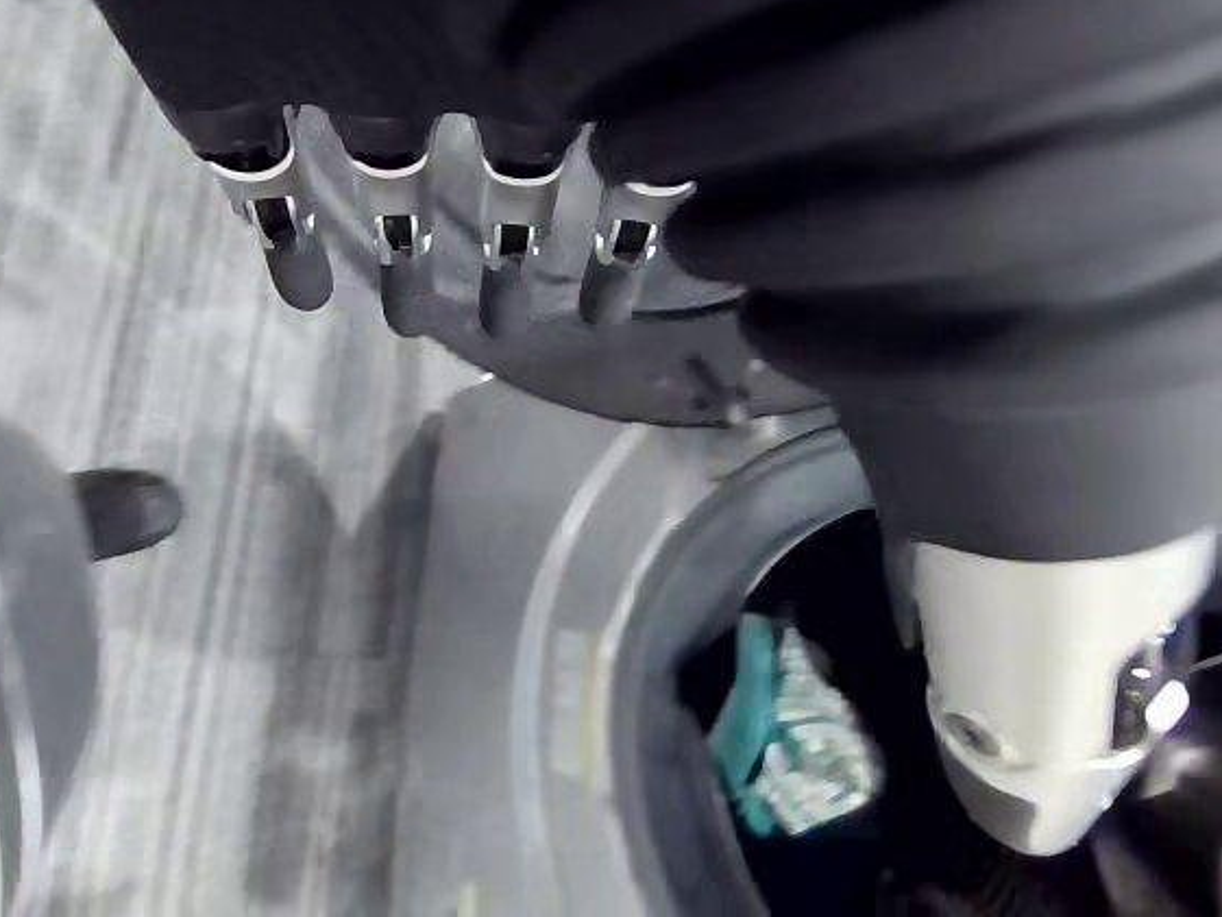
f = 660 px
viewer distance to the teal garment: 39.4 centimeters
the teal garment breadth: 8.5 centimeters
